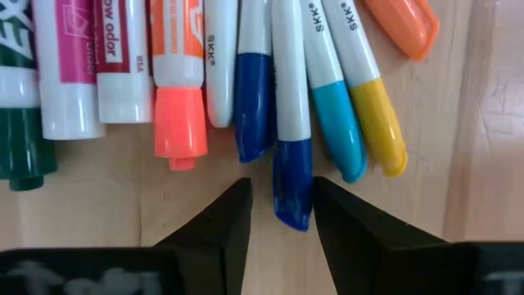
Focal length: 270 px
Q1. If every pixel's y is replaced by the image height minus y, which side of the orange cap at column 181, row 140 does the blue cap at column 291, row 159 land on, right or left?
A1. right

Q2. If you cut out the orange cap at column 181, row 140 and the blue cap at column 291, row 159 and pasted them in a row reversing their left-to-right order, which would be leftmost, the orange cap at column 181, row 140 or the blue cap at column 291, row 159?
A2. the blue cap

